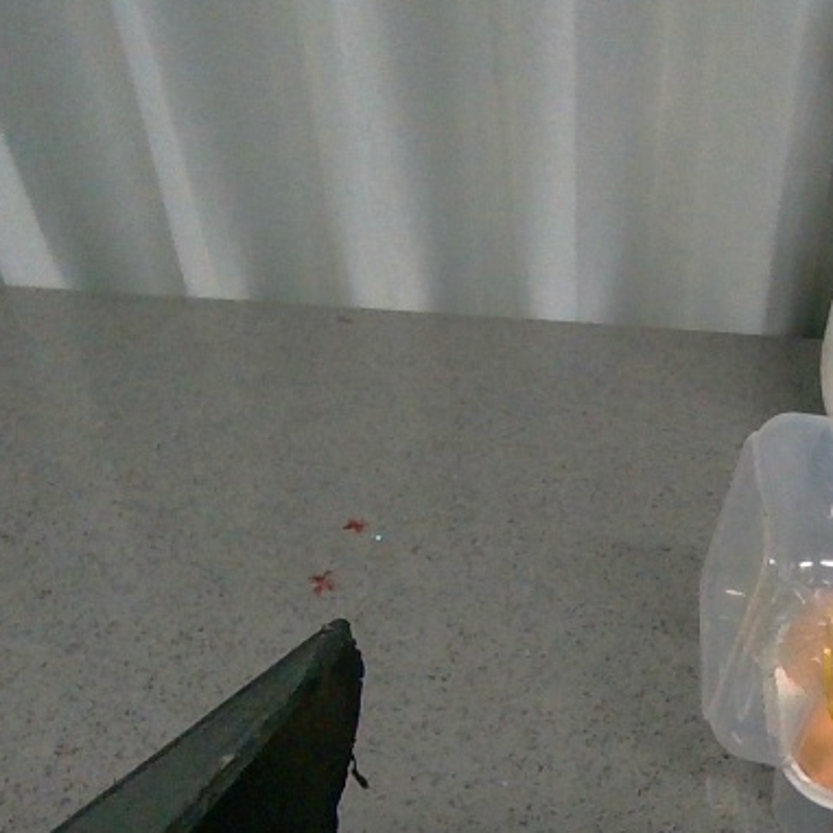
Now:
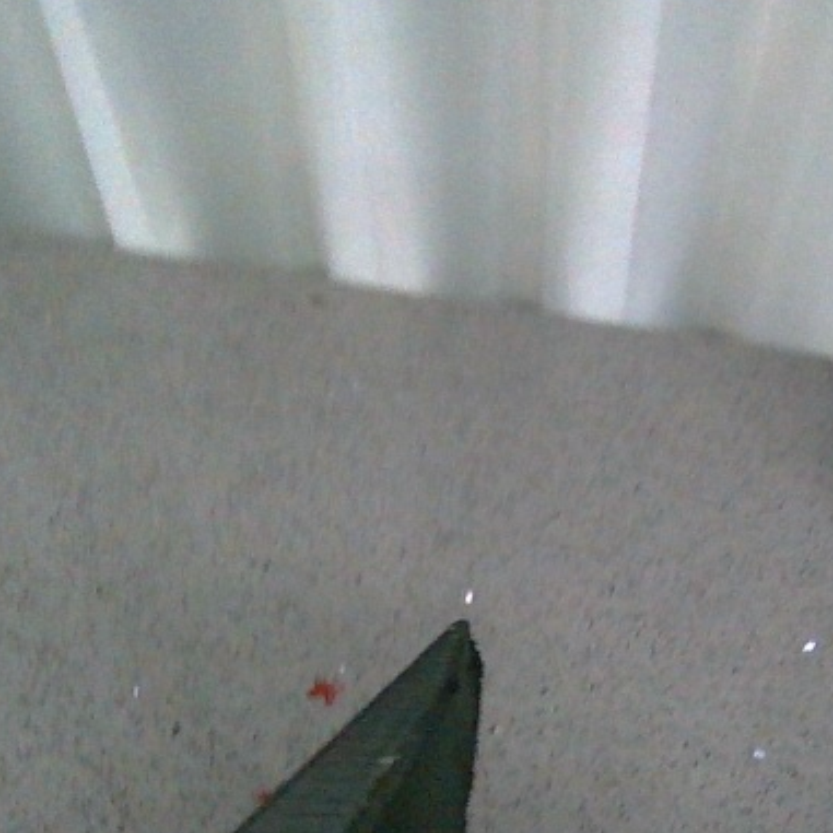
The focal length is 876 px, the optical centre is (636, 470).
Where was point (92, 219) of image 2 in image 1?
[173, 283]
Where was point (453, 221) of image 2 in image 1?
[442, 252]
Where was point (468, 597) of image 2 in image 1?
[457, 475]
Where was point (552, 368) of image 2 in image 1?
[522, 351]
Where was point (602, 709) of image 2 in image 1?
[553, 528]
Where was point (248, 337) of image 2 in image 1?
[291, 344]
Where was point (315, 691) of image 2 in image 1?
[349, 526]
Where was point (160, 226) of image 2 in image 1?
[225, 281]
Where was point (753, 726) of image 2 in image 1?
[664, 535]
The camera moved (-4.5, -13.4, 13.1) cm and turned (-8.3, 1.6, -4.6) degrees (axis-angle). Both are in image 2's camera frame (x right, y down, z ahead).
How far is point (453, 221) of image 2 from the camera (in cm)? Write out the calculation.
Match in image 1: (442, 252)
Lens distortion: small
With the camera's turn undone = (442, 252) rotated by (8.3, -1.6, 4.6) degrees = (430, 92)
Shift in y = 92 − 221 = -129 px
Pixels from centre = 92 − 470 = -378 px
Depth = (focal length × move down − pixels from centre × move ahead) / shift = (876 × (-13.4) − (-378) × 13.1) / (-129) = (-11738.4 − (-4951.8)) / (-129) = -6786.6 / (-129) = 52.6 cm
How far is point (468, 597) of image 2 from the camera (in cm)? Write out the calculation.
Match in image 1: (457, 475)
Lens distortion: small
With the camera's turn undone = (457, 475) rotated by (8.3, -1.6, 4.6) degrees = (435, 331)
Shift in y = 331 − 597 = -266 px
Pixels from centre = 331 − 470 = -139 px
Depth = (focal length × move down − pixels from centre × move ahead) / shift = (876 × (-13.4) − (-139) × 13.1) / (-266) = (-11738.4 − (-1820.9)) / (-266) = -9917.5 / (-266) = 37.3 cm
